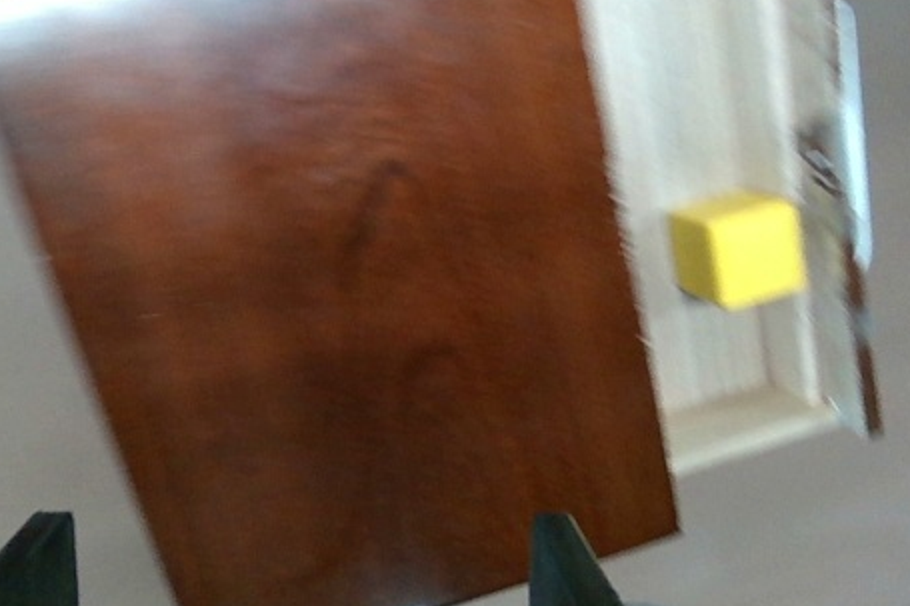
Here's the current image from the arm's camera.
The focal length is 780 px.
Gripper-to-yellow block alignment offset, please. Answer in inches. No need to be exact. Reply in plain English.
9 inches to the right and 2 inches up, then it's aligned.

